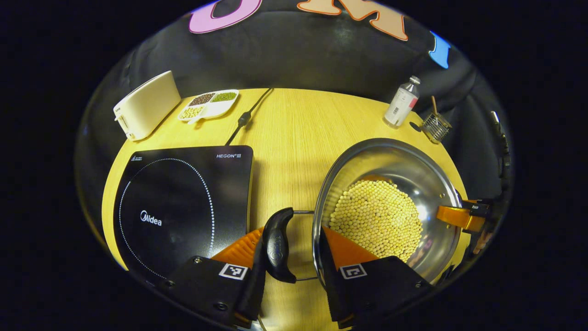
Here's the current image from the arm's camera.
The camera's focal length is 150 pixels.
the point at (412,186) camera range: 19.4 centimeters
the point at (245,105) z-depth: 32.5 centimeters
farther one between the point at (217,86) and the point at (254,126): the point at (217,86)
